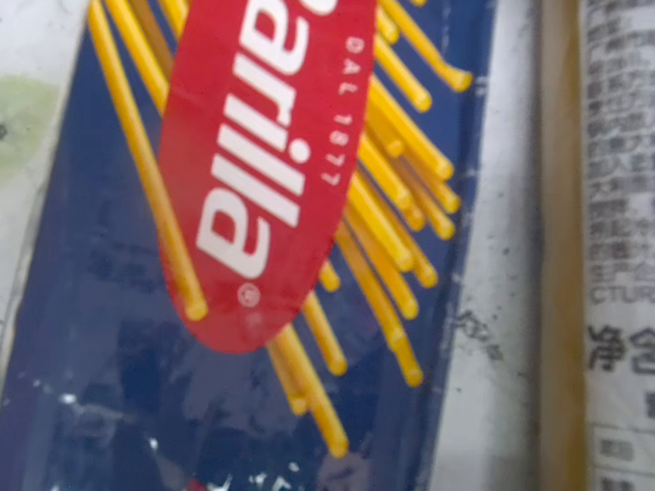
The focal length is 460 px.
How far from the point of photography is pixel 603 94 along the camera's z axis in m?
0.111

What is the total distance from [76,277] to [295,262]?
3.6 cm

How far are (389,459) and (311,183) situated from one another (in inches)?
1.79

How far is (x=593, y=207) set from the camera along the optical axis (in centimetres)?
10.7

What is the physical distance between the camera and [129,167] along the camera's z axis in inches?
2.88

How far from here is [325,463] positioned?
0.075 m

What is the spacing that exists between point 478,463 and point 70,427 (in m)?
0.085

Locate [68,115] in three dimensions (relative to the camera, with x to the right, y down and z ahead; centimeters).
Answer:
(-4.4, -2.1, 7.2)

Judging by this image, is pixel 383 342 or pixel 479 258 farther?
pixel 479 258

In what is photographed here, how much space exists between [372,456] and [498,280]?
0.054 m

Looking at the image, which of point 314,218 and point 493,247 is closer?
point 314,218

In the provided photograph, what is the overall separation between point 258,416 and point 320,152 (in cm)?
4.4

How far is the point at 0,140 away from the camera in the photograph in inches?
3.61

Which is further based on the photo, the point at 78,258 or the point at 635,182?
the point at 635,182

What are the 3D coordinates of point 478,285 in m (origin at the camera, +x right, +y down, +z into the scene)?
(0.032, 0.009, 0.115)

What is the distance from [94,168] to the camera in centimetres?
7.1

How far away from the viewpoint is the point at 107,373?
65mm

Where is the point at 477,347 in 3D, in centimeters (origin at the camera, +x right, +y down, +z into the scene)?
(3.1, 2.2, 11.3)

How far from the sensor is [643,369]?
0.320ft

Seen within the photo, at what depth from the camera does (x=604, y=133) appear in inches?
4.29
